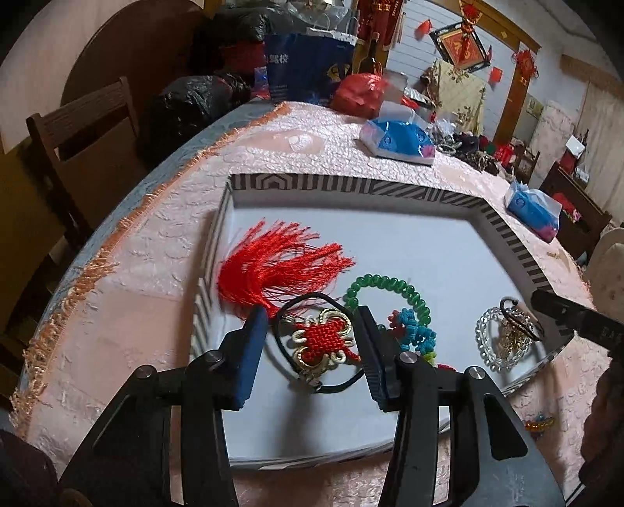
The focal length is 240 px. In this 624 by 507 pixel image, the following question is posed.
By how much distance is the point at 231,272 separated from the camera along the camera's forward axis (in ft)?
0.537

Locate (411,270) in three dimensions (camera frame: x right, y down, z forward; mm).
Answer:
(93, 13, 202)

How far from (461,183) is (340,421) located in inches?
18.19

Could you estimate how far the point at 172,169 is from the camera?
293mm

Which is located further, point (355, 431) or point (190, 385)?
point (355, 431)

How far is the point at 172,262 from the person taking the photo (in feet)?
0.585

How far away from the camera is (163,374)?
0.069 m

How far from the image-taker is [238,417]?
0.353ft

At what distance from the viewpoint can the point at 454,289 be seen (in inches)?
7.52

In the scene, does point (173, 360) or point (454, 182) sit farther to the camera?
point (454, 182)

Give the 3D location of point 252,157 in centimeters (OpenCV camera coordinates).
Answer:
(-8.2, -14.3, 32.6)

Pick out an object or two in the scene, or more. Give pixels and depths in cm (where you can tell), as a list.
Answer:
- tray (506, 237): 22.9 cm
- black cord (307, 296)

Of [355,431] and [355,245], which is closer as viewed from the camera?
[355,431]

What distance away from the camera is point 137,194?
9.61 inches

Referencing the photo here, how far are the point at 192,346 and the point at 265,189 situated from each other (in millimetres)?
171

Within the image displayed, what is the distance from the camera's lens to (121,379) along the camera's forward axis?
10.5 cm

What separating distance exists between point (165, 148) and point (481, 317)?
832 millimetres

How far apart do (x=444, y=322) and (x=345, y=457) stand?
0.127 m
